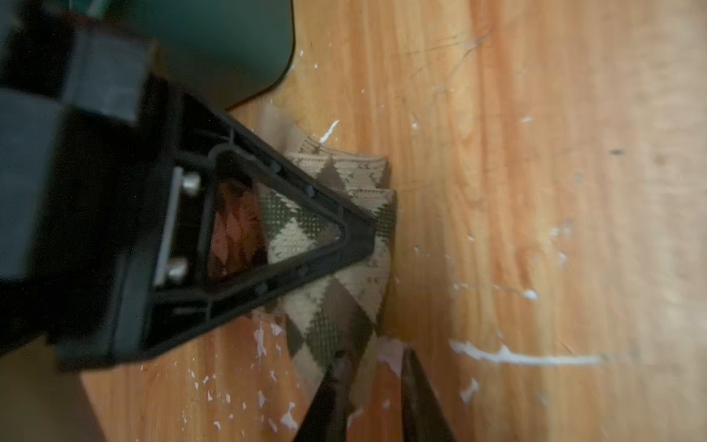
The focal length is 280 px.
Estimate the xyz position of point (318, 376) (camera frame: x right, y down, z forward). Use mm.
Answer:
(-12, 52, 102)

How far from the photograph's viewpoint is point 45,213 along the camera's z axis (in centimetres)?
5.2

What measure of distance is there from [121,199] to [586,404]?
14.8 centimetres

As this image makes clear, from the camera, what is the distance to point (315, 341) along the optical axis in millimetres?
103

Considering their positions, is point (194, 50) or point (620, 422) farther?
point (194, 50)

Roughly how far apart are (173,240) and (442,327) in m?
0.101

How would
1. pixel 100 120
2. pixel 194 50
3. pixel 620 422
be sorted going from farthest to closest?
pixel 194 50, pixel 620 422, pixel 100 120

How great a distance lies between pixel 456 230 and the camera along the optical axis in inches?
4.43

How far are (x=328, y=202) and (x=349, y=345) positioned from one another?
0.050 meters

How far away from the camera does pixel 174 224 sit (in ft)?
0.240

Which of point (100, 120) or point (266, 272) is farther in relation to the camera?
point (266, 272)

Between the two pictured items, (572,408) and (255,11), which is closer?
(572,408)

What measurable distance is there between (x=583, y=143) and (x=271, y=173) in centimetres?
10.6

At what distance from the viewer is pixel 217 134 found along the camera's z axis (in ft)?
0.266

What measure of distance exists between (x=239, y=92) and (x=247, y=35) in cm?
3.7

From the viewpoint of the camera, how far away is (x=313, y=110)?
15.4 centimetres

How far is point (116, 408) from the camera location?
0.991 feet

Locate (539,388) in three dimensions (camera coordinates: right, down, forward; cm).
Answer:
(6.7, 5.7, 9.8)

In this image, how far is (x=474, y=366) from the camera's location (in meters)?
0.110

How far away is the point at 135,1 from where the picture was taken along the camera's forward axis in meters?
0.103

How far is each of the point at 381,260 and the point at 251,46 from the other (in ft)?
0.394

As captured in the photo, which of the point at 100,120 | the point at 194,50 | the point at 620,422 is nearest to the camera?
the point at 100,120

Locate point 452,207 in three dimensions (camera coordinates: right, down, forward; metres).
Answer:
(0.042, -0.006, 0.113)
